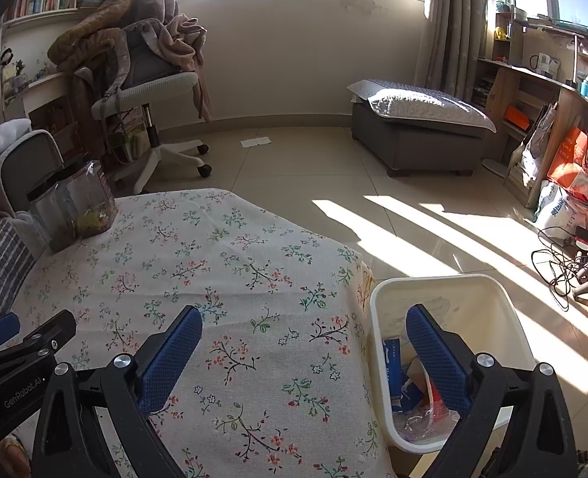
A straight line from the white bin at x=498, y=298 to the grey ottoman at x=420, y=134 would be 0.857m long.
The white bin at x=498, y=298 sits 0.270m from the camera.
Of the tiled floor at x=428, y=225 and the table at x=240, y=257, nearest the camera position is the table.
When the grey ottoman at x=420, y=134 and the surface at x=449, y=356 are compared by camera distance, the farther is the grey ottoman at x=420, y=134.
